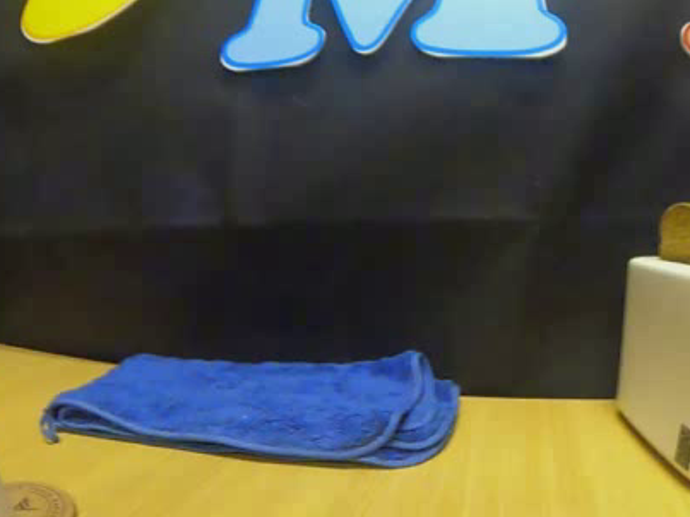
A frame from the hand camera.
### How distant is the spot at [285, 516] from the spot at [163, 382], in millimetres?
They're about 240 millimetres apart.

### Who is nearer to the camera, the spot at [281, 468] or the spot at [285, 516]?
Should be the spot at [285, 516].

### Need depth of the spot at [410, 476] from the camera. [millimetres]
It's roughly 358 millimetres from the lens.

